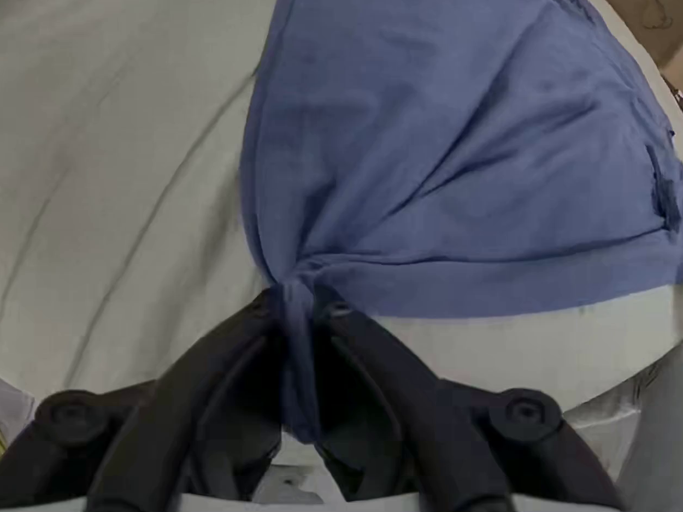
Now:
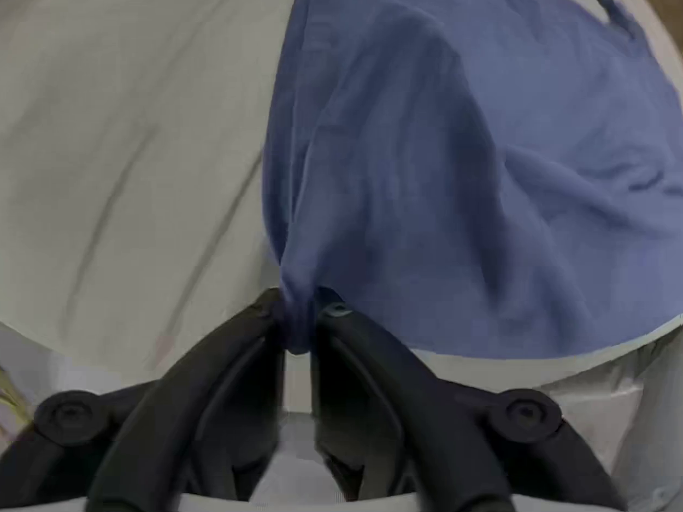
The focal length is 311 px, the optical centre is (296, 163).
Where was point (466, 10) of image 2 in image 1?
[406, 40]
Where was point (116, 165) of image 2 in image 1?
[35, 205]
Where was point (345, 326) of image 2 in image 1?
on the gripper
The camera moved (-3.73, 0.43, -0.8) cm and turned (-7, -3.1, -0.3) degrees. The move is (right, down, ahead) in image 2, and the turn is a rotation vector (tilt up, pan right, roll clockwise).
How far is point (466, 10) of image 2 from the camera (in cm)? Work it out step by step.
Match in image 1: (406, 40)
Lens distortion: too large to triangulate
Estimated depth: about 18.9 cm
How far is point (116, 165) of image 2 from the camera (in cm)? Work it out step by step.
Match in image 1: (35, 205)
Lens distortion: too large to triangulate
Estimated depth: about 13.9 cm
